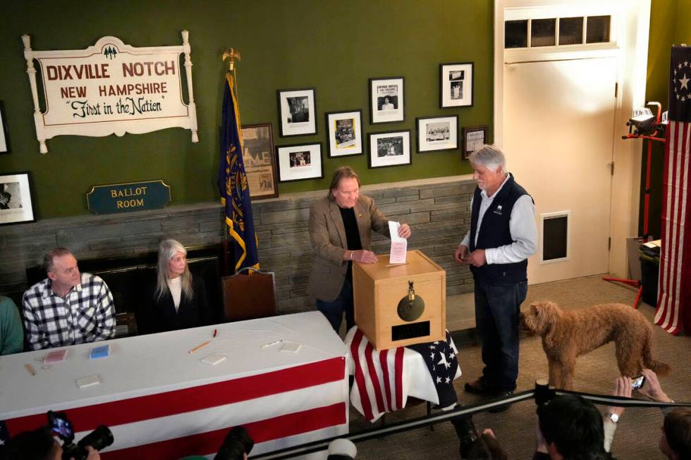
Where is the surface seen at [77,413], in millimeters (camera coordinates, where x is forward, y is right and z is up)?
(2514, -1062, -728)

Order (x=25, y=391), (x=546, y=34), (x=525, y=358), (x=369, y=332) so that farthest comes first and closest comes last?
(x=546, y=34) → (x=525, y=358) → (x=369, y=332) → (x=25, y=391)

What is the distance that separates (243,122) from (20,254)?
1.77 meters

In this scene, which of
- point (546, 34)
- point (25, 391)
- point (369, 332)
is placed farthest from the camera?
point (546, 34)

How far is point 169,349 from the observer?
2.98 metres

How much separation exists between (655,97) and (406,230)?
3474mm

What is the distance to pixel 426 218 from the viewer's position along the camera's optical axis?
16.7 feet

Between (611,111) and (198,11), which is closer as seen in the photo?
(198,11)

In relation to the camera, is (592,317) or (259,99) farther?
(259,99)

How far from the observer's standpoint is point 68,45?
13.7 feet

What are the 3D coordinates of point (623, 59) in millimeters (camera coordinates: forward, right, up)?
(5430, 2385, 1463)

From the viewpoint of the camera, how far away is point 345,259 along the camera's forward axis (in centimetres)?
339

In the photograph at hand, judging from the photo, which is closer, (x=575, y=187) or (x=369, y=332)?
(x=369, y=332)

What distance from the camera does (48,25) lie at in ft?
13.5

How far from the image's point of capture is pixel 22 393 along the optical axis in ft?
8.51

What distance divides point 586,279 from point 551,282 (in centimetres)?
33

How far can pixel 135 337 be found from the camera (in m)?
3.13

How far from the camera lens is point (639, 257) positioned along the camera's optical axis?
546 cm

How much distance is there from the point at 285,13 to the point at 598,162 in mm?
3039

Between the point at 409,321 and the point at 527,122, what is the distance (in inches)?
115

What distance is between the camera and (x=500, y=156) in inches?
130

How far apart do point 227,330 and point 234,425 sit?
599mm

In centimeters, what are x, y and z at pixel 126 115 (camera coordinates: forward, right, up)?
(437, -151, 79)
